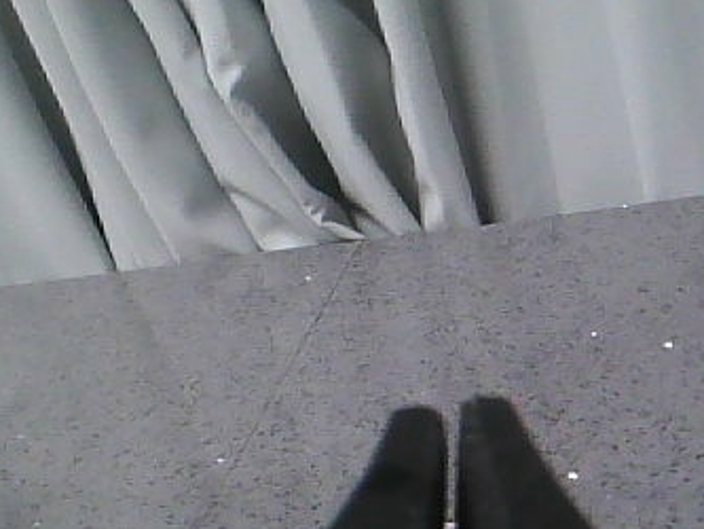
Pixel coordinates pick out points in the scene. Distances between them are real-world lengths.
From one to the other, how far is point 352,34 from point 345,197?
123mm

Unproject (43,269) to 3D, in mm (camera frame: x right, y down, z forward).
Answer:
(-234, 3, 827)

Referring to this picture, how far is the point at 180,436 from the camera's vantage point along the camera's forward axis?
574mm

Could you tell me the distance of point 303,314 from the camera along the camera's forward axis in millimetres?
658

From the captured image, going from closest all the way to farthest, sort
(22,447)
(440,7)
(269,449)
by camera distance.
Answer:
(269,449), (22,447), (440,7)

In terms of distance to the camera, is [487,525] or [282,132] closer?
[487,525]

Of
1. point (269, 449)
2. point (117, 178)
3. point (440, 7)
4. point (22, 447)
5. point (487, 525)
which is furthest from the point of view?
point (117, 178)

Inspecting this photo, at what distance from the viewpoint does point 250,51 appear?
66.1 cm

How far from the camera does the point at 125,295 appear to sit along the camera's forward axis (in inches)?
30.03

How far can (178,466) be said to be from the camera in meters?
0.551

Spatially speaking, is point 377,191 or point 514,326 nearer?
point 514,326

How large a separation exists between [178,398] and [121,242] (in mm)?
219

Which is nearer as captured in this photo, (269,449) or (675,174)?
(269,449)

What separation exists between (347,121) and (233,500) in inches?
10.24

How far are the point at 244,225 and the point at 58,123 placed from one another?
0.156m

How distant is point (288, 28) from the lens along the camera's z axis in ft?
2.117

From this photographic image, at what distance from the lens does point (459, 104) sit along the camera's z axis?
2.236 feet

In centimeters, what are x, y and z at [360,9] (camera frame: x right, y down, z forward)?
(0.5, -16.3, 65.6)

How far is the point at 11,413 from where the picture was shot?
2.150 feet

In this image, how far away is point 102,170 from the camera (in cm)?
76.1

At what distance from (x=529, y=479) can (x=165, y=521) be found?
1.453ft

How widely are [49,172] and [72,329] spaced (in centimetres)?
12.4

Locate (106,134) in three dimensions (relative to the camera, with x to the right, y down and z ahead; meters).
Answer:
(-0.167, -0.090, 0.732)
